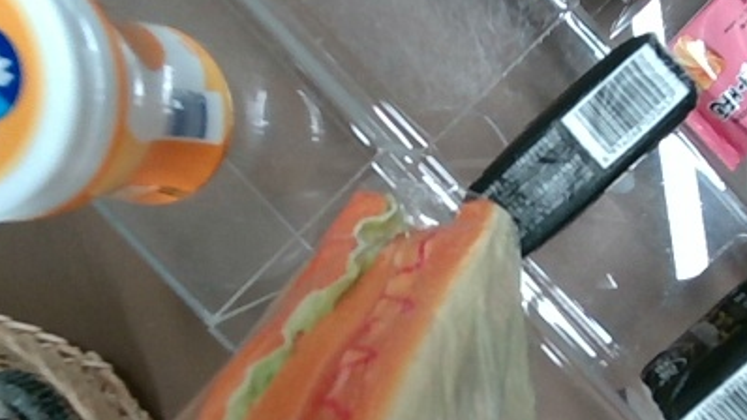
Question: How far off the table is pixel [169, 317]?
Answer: It's 0.0 centimetres up.

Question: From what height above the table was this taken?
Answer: It's 36.1 centimetres up.

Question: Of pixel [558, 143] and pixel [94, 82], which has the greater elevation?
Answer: It's pixel [94, 82].

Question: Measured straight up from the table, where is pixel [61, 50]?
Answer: Its height is 23.0 centimetres.

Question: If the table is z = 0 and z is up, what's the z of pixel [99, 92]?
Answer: It's 22.4 centimetres up.

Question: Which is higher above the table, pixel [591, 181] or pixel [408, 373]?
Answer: It's pixel [408, 373].

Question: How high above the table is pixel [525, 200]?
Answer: Its height is 14.2 centimetres.

